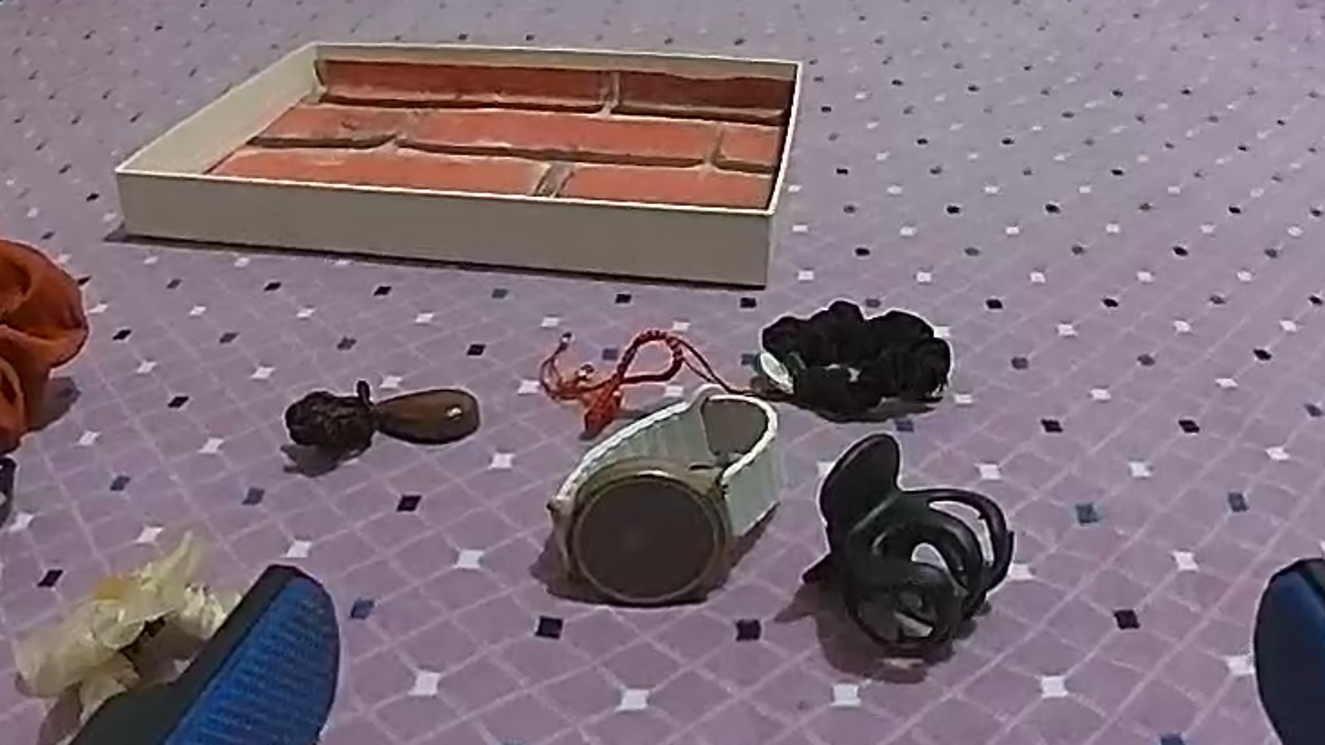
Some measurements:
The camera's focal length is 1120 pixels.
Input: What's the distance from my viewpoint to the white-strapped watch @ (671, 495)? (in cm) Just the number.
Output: 29
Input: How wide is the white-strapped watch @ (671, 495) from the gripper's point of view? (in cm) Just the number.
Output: 7
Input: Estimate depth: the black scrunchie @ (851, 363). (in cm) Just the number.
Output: 42
